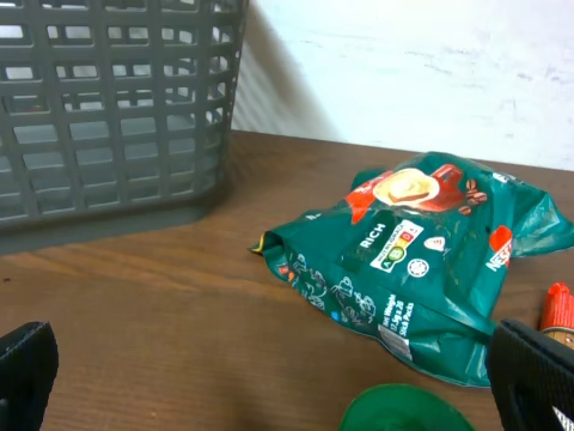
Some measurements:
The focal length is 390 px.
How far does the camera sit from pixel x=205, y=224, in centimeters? about 40.5 centimetres
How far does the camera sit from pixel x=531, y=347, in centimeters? about 8.0 centimetres
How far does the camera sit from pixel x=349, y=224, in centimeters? about 29.5 centimetres
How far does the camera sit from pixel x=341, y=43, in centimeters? about 53.7 centimetres
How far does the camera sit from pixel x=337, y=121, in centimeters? about 60.0 centimetres
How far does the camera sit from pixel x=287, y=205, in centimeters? about 45.2 centimetres
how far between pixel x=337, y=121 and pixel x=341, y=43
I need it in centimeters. about 11.2 centimetres
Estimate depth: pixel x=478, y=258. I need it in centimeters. about 27.1 centimetres
